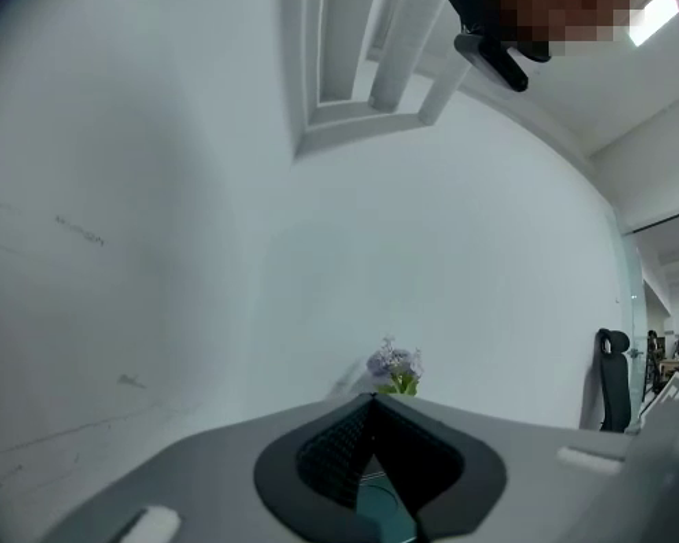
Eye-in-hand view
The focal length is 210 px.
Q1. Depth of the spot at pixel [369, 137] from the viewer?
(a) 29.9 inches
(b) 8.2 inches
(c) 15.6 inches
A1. a

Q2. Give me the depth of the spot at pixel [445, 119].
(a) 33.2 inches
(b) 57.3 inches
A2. a

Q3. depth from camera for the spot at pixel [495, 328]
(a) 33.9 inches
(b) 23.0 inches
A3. b

